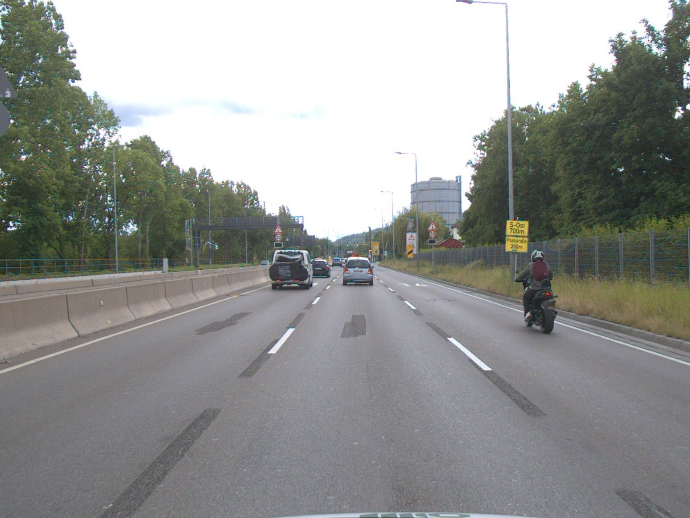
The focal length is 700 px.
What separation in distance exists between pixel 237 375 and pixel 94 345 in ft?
13.7

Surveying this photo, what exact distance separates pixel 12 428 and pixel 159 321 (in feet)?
34.8

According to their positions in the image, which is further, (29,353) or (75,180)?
(75,180)

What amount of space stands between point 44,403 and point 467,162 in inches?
2391

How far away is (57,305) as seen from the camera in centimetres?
1279

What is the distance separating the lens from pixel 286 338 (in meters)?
13.4

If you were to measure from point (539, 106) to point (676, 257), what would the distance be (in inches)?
1863

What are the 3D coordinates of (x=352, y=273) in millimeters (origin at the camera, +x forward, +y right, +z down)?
(39299, 420, 752)

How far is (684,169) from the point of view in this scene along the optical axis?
3836 cm

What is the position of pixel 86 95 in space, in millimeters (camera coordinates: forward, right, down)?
(56692, -20687, -12455)

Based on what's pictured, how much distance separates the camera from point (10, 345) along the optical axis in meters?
10.7

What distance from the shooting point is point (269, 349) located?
466 inches

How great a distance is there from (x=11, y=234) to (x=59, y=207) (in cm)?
460

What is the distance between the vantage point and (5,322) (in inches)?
426

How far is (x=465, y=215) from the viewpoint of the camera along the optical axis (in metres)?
78.4

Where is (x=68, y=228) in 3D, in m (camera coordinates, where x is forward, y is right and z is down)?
(67.99, -26.44, -2.79)

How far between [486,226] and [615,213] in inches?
1097

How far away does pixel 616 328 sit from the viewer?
15.0 metres

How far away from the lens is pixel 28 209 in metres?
58.5

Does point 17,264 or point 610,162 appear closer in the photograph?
point 610,162

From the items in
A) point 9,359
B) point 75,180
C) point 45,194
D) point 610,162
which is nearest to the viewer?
point 9,359

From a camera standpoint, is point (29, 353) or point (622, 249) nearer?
point (29, 353)

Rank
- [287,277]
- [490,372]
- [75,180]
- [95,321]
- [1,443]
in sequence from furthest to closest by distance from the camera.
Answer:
[75,180] → [287,277] → [95,321] → [490,372] → [1,443]
